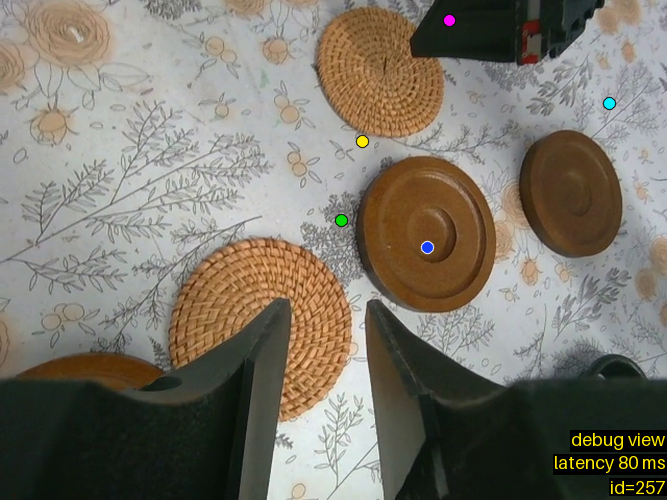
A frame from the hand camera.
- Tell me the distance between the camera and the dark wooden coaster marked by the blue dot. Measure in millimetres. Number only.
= 284
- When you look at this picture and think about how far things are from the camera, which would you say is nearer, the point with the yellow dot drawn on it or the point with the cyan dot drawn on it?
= point with the yellow dot drawn on it
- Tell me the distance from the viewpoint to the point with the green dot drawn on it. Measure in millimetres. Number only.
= 268
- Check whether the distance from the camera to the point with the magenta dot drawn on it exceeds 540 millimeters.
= no
